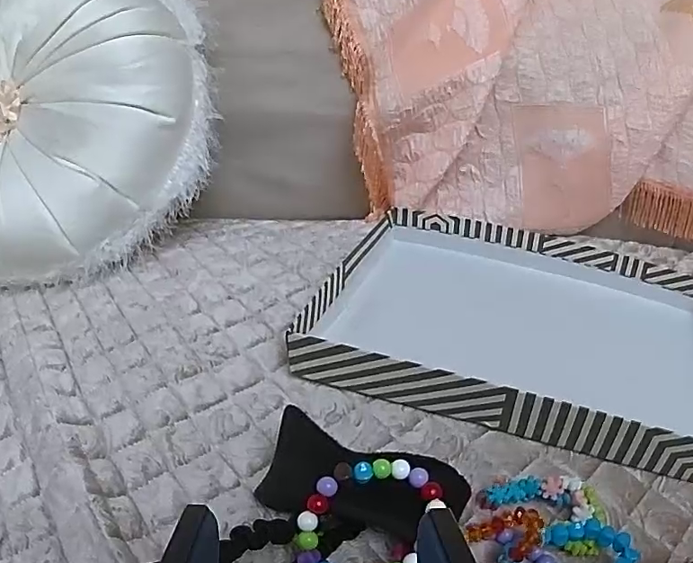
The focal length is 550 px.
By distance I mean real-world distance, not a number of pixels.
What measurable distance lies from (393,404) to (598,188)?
0.358 metres

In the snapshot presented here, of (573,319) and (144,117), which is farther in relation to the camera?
(144,117)

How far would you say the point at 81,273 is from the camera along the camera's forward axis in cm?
50.3

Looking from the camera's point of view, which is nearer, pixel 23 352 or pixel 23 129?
pixel 23 352

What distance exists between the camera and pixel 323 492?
24.0cm

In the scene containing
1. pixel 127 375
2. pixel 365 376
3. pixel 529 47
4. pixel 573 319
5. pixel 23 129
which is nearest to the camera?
pixel 365 376

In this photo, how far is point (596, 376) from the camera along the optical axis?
14.73 inches

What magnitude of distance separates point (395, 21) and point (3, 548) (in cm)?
58.4

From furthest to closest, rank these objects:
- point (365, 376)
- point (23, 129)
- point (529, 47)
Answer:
point (529, 47)
point (23, 129)
point (365, 376)

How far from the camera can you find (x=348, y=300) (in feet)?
1.507

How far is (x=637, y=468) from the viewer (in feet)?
0.983

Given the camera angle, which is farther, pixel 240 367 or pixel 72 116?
pixel 72 116

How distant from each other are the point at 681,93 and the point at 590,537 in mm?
482

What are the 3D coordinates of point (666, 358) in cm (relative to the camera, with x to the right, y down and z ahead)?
(26.0, 5.0, 39.4)

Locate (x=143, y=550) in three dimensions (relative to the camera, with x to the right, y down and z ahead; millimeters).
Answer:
(-107, 138, 251)

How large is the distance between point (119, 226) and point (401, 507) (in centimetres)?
39.3

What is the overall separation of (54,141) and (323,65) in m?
0.297

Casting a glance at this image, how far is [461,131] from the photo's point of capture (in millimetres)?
559

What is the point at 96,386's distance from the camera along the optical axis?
0.376 m

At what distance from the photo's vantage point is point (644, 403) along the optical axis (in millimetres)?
348

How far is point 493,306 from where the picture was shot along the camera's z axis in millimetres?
454

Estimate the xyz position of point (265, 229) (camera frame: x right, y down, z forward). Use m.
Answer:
(-0.091, -0.060, 0.625)

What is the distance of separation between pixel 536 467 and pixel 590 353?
12.9 cm
